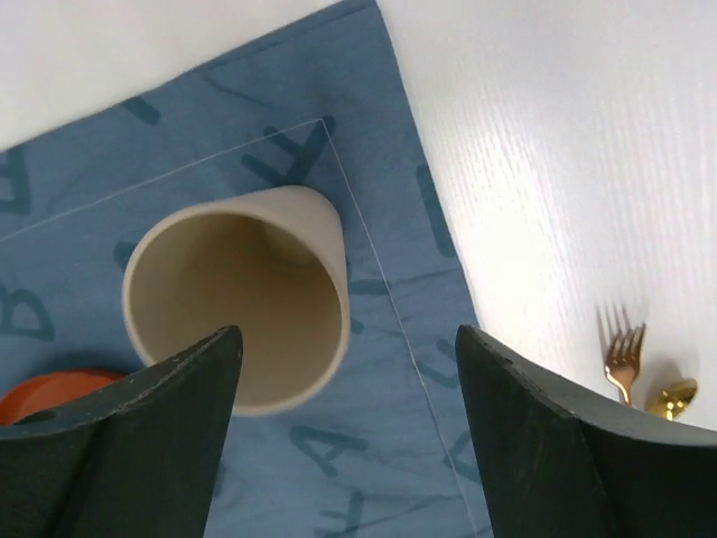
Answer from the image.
To tap the beige paper cup on the edge nearest to the gripper, which edge should the gripper aim for, right or left as seen by the camera?
(A) right
(B) left
A
If this image were split down the middle into two tiles, which tile would lack the part of the orange plate at pixel x=48, y=391, left or right?
(A) right
(B) left
A
Which way should I slide the crop box to centre the orange plate at pixel x=48, y=391, right or left?
(A) left
(B) right
A
